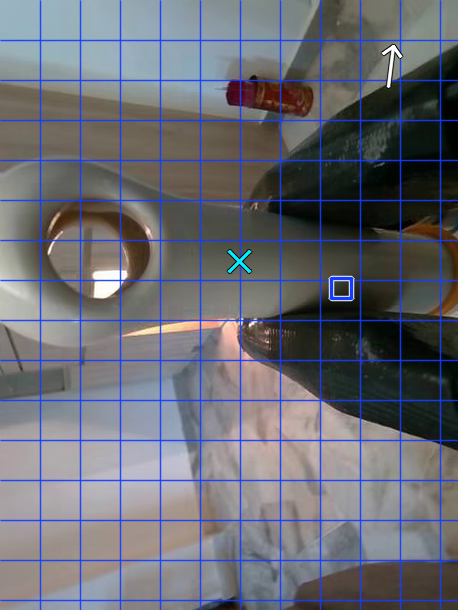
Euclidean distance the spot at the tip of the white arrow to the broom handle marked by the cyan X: 124.4 cm
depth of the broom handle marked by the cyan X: 6.5 cm
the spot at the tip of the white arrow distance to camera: 102.3 cm
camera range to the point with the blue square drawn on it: 7.3 cm
